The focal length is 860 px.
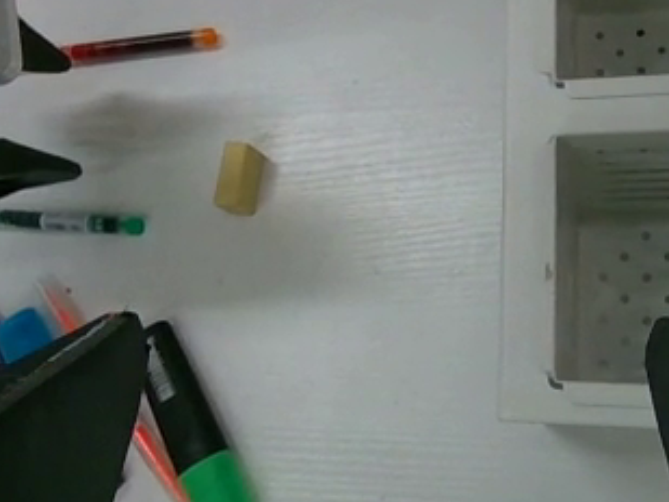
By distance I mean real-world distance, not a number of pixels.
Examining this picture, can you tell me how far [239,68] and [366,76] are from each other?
0.07m

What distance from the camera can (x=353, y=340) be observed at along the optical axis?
1.309 ft

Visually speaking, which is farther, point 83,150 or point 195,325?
point 83,150

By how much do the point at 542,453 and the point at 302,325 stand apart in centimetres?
12.5

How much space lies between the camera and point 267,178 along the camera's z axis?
431mm

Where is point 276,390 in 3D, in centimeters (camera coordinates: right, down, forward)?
(-2.7, 6.5, 40.7)

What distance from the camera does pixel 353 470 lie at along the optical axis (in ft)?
1.27

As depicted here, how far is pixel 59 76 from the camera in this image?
19.24 inches

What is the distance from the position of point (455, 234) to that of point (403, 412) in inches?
3.30

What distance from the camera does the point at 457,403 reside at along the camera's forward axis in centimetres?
37.7

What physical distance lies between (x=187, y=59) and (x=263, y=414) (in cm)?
19.4

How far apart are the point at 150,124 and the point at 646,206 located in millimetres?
263

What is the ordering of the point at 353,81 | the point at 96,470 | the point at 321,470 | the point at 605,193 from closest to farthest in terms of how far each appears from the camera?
the point at 96,470 → the point at 605,193 → the point at 321,470 → the point at 353,81

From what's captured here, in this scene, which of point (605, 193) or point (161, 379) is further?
point (161, 379)

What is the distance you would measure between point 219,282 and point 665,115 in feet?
0.81

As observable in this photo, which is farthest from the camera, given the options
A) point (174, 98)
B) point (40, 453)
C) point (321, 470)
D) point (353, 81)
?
point (174, 98)

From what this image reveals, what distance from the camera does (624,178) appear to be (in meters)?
0.29

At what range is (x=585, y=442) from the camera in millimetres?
355

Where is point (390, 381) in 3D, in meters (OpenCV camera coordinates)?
(0.026, 0.059, 0.389)

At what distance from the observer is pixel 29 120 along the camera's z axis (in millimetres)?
489

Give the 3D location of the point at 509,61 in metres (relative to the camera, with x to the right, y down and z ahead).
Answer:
(0.055, -0.060, 0.265)

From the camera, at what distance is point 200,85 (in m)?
0.46

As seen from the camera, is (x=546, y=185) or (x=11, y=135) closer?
(x=546, y=185)
